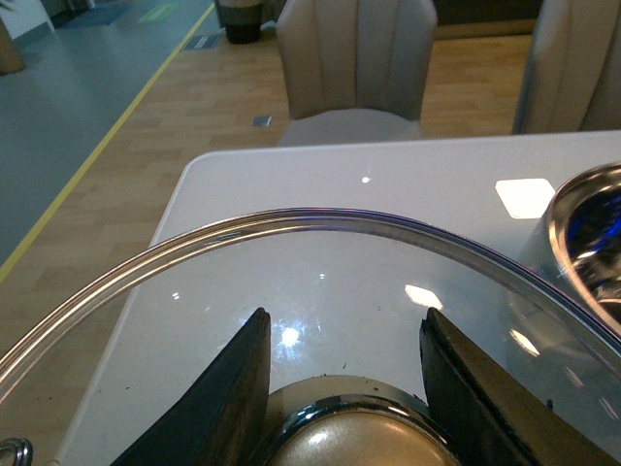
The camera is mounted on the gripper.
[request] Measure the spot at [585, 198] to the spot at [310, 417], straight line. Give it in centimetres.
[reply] About 31.6 centimetres.
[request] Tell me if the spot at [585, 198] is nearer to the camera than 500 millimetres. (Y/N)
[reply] Y
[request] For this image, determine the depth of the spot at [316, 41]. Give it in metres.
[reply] Roughly 1.238 metres from the viewpoint.
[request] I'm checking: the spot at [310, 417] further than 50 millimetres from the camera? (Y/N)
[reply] Y
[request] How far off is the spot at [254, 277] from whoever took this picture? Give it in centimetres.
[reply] About 14.9 centimetres from the camera.
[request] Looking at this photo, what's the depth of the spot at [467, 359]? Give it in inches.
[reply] Roughly 3.0 inches.
